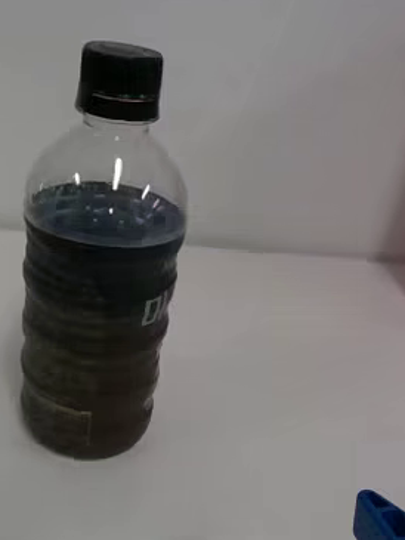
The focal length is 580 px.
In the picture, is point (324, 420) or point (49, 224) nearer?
point (49, 224)

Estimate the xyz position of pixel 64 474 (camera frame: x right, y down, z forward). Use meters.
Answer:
(-0.064, 0.095, 0.256)

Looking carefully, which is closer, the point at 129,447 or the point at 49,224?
the point at 49,224

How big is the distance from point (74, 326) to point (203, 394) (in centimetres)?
13.6

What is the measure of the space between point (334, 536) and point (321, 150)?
1.066 ft

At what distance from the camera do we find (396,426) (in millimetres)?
340

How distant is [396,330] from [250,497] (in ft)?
0.74

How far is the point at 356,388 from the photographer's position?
14.55 inches

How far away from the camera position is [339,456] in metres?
0.31

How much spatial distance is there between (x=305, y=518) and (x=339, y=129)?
32.5 centimetres

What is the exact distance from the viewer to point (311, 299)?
0.47 m

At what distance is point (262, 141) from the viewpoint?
485 millimetres

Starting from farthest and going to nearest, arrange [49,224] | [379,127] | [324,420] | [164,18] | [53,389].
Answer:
[379,127]
[164,18]
[324,420]
[53,389]
[49,224]

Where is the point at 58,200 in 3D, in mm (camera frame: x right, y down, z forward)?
(-49, -24, 200)

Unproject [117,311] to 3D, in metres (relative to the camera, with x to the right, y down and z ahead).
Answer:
(-0.032, 0.016, 0.216)

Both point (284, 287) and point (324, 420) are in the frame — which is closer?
point (324, 420)

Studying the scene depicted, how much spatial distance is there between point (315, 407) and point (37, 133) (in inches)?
11.52

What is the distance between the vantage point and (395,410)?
1.167ft

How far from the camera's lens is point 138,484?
259 mm

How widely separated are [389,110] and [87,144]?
352 mm

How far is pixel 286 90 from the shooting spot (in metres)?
0.47

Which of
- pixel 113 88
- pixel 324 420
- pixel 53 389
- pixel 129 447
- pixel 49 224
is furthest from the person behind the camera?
pixel 324 420

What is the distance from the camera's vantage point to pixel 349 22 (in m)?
0.46
